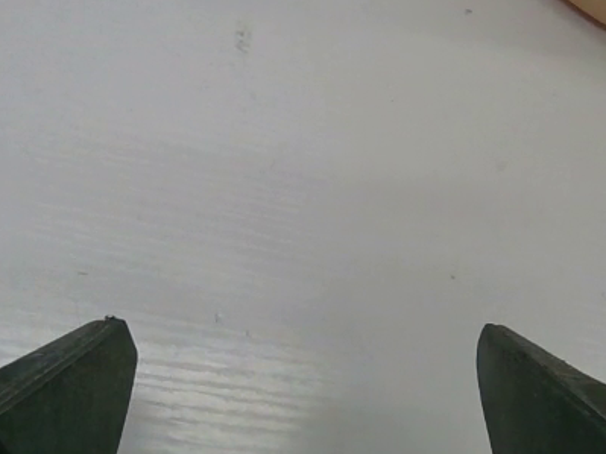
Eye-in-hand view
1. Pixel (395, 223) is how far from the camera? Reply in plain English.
It's roughly 254 mm from the lens.
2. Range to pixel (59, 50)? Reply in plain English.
Looks like 252 mm.
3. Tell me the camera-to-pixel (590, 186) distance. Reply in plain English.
I'd say 279 mm.
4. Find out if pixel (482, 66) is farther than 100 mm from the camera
yes
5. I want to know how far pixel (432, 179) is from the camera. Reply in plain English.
Roughly 264 mm.
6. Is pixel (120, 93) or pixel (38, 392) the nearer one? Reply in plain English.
Pixel (38, 392).
